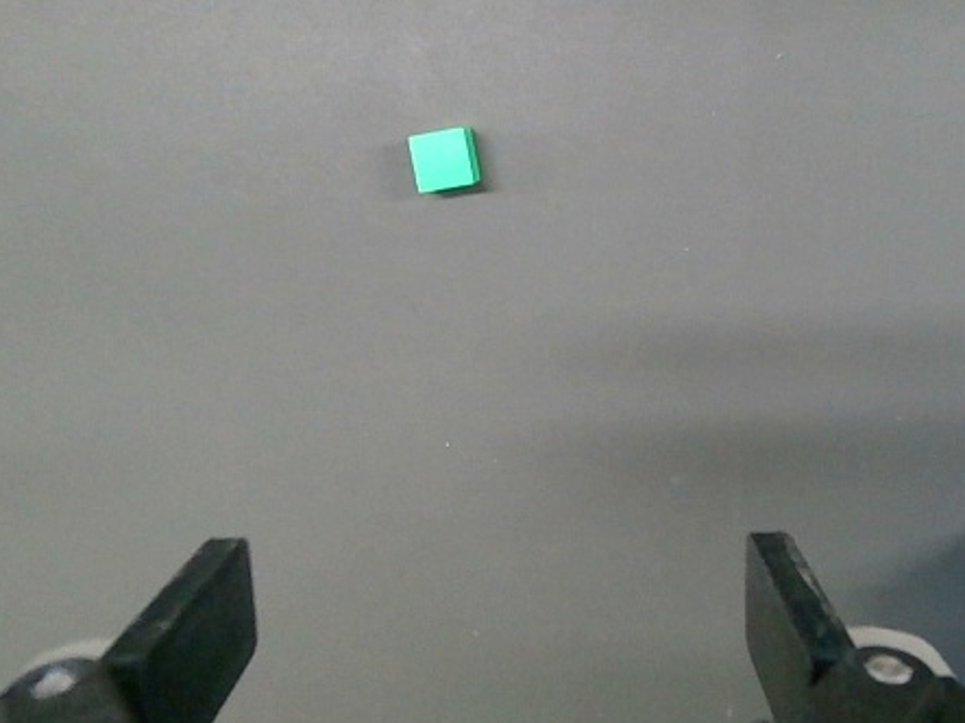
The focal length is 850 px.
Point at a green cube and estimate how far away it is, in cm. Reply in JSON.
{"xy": [445, 153], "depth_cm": 52.8}
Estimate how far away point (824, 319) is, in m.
0.563
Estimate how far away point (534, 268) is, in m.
0.565
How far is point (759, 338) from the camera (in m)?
0.567
